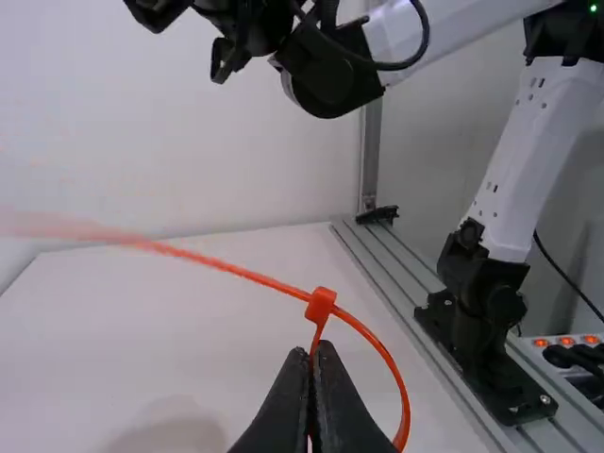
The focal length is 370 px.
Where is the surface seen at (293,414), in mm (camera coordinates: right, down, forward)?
(-3, 31, 61)

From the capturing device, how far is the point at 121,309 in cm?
63.3

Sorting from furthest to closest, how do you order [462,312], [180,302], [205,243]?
[205,243], [180,302], [462,312]

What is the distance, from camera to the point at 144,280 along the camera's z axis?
0.720 m

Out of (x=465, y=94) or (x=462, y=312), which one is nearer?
(x=462, y=312)

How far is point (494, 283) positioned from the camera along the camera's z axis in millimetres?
390

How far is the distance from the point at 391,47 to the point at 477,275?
242 millimetres

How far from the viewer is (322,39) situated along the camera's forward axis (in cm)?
25.6

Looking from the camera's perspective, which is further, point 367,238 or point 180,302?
point 367,238

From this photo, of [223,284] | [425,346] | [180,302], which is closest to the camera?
[425,346]

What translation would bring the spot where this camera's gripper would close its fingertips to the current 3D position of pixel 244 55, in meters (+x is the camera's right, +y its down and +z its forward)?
(-0.050, -0.166, 0.181)

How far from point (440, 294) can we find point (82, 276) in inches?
26.76

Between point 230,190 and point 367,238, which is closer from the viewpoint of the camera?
point 367,238

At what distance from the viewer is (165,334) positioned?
1.880ft

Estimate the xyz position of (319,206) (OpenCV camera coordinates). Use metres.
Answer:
(0.024, -0.063, 0.970)

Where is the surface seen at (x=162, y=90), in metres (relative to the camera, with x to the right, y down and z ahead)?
(-0.315, -0.299, 0.782)

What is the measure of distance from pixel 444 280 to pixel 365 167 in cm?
51.8

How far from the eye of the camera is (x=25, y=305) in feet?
2.128

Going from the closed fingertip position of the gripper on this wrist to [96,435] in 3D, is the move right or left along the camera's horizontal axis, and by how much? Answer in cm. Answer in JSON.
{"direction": "left", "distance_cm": 24.2}

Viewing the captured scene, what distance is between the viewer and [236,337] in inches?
22.23

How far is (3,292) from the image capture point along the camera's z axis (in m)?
0.703

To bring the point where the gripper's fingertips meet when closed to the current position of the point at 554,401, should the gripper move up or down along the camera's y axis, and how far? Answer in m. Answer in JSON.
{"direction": "down", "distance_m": 0.152}

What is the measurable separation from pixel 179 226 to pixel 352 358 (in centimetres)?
57.6

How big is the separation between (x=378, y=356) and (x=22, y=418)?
17.80 inches

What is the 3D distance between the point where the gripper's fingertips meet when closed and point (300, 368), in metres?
0.019

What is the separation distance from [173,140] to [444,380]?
2.356 feet

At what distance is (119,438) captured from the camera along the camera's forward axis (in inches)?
16.11
